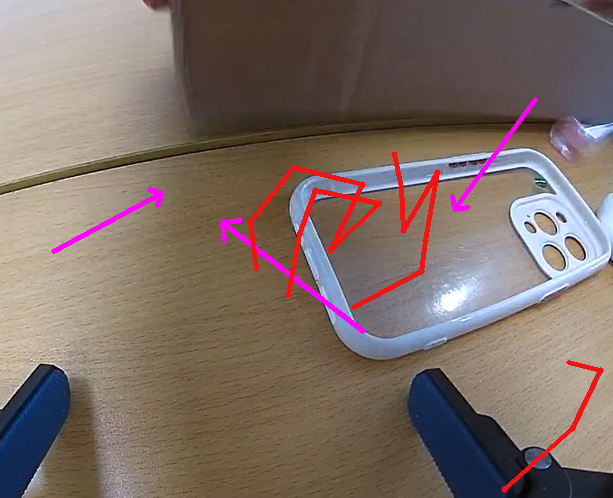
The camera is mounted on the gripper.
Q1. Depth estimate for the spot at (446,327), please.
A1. Relative to the camera, the spot at (446,327) sits at a depth of 13.2 centimetres.

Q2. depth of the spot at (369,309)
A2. The spot at (369,309) is at a depth of 13.5 centimetres.

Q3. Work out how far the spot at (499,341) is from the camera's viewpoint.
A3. The camera depth at the spot at (499,341) is 13.4 centimetres.

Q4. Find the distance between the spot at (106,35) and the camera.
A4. The camera sees the spot at (106,35) at a depth of 23.5 centimetres.

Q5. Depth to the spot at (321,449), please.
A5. Along the camera's viewing axis, the spot at (321,449) is 10.5 centimetres out.

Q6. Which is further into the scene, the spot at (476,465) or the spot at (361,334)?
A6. Depth comparison of the spot at (476,465) and the spot at (361,334): the farther is the spot at (361,334).

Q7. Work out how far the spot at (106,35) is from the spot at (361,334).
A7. The distance from the spot at (106,35) to the spot at (361,334) is 26.4 centimetres.

